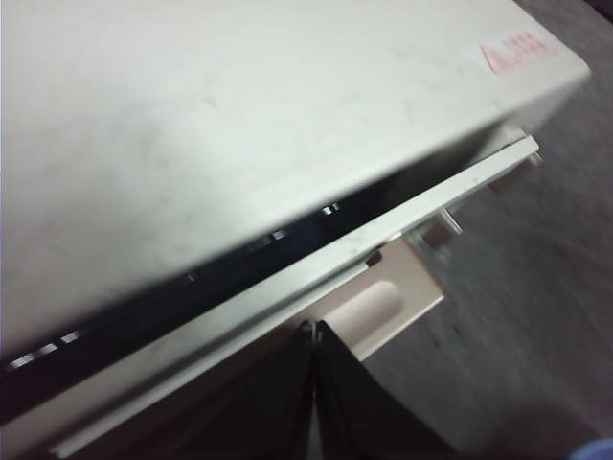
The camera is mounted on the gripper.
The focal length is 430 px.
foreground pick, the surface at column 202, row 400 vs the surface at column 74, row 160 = The surface at column 74, row 160
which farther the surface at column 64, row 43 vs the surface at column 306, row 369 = The surface at column 64, row 43
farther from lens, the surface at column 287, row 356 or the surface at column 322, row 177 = The surface at column 322, row 177
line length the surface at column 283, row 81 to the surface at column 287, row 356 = 9 centimeters
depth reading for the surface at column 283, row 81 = 15 centimeters
